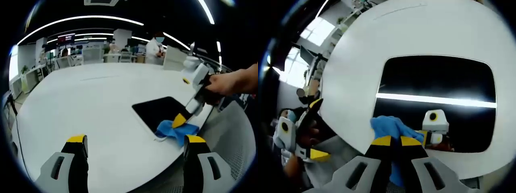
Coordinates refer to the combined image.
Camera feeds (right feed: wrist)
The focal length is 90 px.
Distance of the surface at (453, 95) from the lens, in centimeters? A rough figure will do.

Somewhere near 10 cm.

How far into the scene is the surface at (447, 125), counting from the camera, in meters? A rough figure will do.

0.10 m, roughly.

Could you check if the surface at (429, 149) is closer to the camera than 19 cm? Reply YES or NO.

YES

